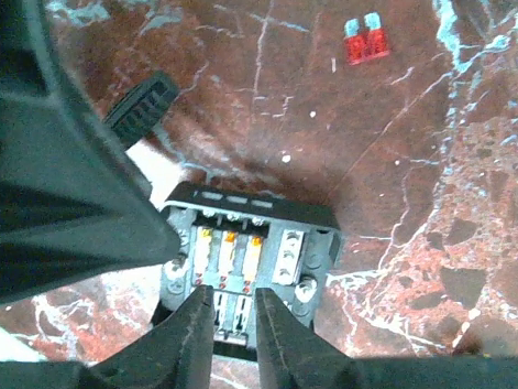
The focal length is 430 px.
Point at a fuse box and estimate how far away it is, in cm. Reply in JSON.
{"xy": [245, 242], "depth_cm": 20.8}
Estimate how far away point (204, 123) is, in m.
0.214
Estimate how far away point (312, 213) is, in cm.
20.8
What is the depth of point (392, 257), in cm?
23.4
